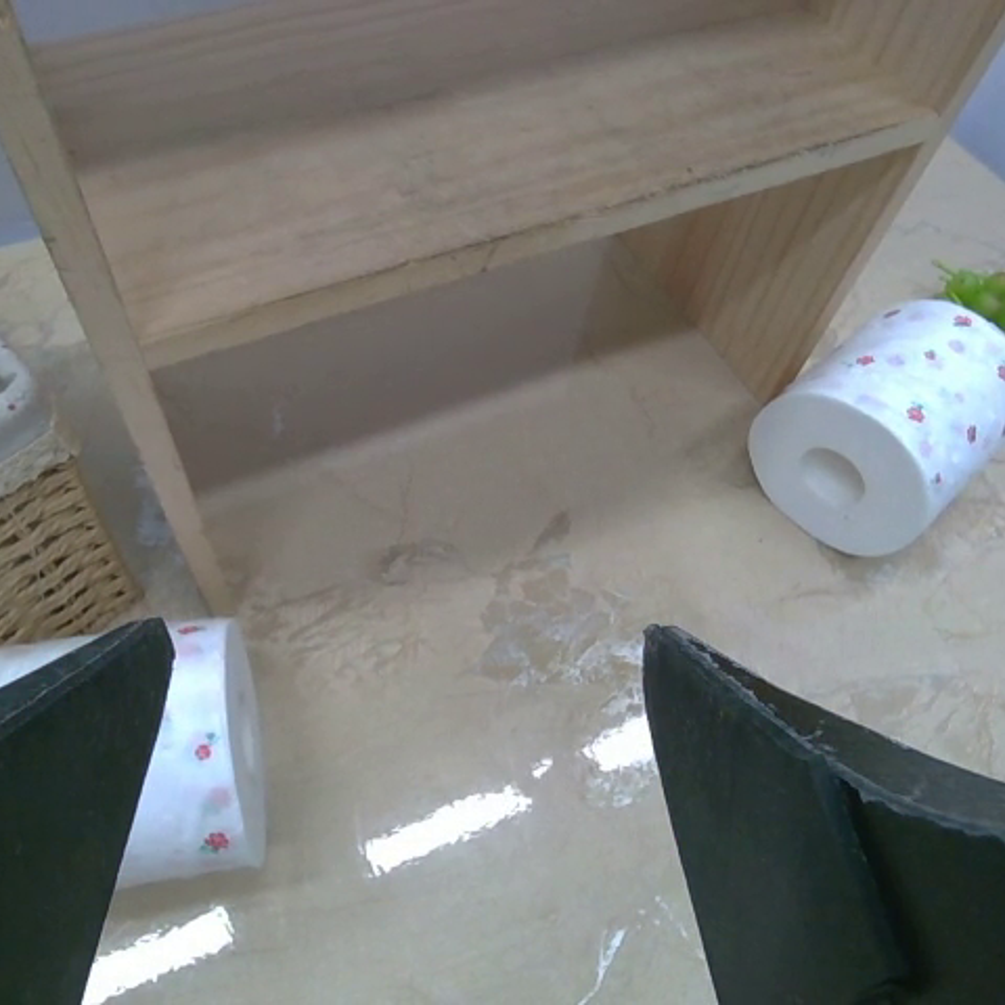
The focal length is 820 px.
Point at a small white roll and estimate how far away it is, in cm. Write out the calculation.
Position in the image: (884, 430)
Endpoints: (828, 358), (960, 489)
Span in the image = √((960 − 828)² + (489 − 358)²) = 186 px
True span ≈ 9.9 cm
Depth = focal length × true span ÷ span in the image = 820 × 9.9 ÷ 186 = 43.6 cm
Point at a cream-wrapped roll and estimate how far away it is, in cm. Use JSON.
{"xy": [199, 807], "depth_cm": 31.4}
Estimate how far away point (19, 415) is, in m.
0.305
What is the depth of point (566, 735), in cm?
42.9
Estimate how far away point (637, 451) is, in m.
0.531
